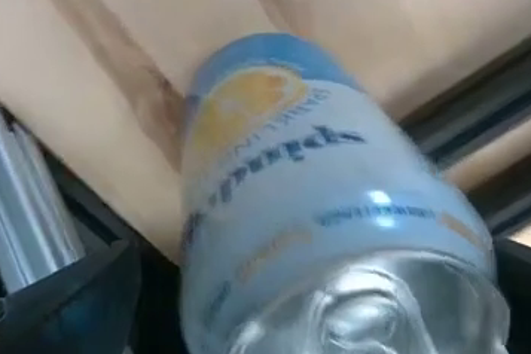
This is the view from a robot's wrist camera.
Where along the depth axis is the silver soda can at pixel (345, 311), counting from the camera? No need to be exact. about 9 cm
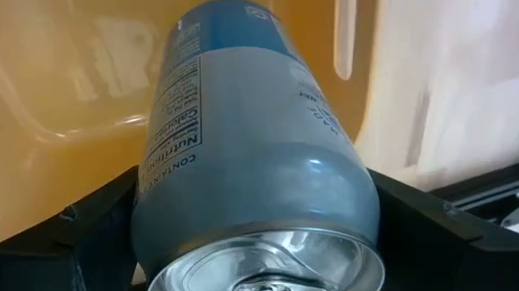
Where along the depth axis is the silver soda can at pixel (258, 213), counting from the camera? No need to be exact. about 7 cm
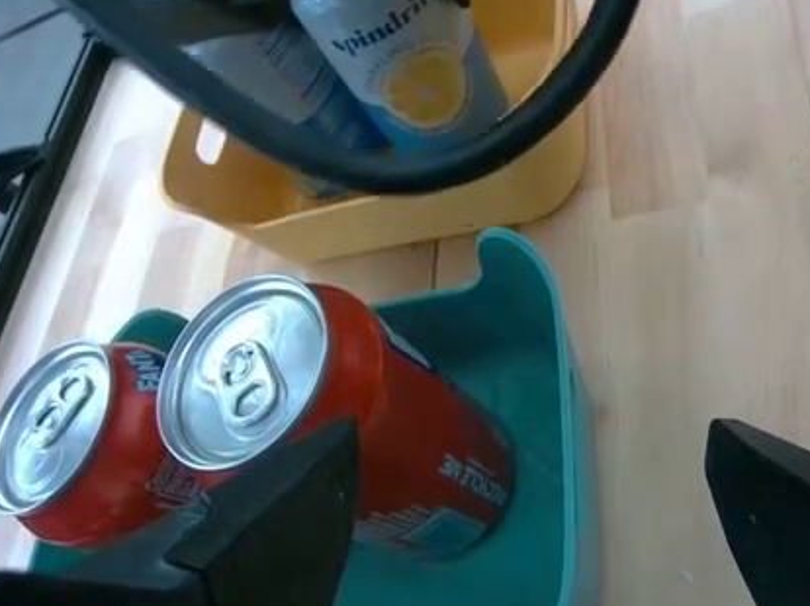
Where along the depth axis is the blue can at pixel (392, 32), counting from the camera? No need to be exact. about 25 cm
